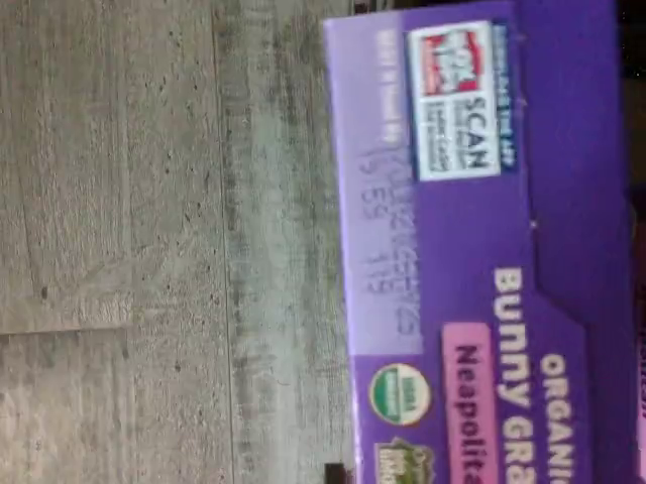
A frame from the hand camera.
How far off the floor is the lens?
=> approximately 14.6 in
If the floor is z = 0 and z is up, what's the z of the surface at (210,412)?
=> approximately 0.0 in
